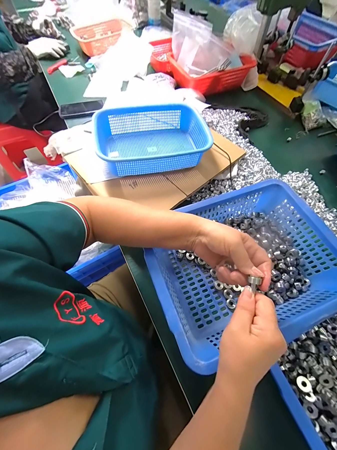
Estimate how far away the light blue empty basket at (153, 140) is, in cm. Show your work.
Endpoints: (94, 145), (211, 134)
Physical size ≈ 31.5 cm
Size in pixels = sqrt((211 - 94)^2 + (145 - 134)^2) = 118 px
Focal length ≈ 190 px
Distance = focal length * physical size / size in pixels = 190 * 31.5 / 118 = 50.7 cm
